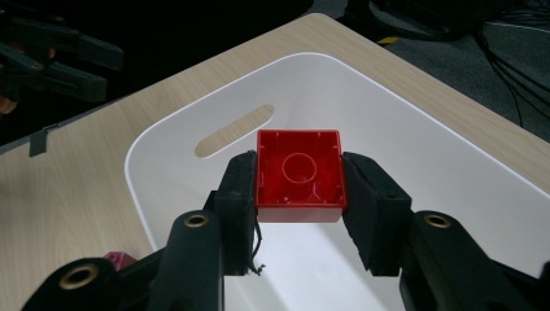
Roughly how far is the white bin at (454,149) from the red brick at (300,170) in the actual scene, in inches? About 5.0 inches.
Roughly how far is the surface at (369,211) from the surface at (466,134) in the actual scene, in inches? About 14.0 inches.
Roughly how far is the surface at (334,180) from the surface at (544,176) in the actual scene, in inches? About 13.8 inches.
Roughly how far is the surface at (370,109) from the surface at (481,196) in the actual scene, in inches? About 3.8 inches.
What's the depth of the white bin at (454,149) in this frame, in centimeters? About 18.0 centimeters.
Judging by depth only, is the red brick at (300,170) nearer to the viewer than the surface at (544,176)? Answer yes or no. Yes.
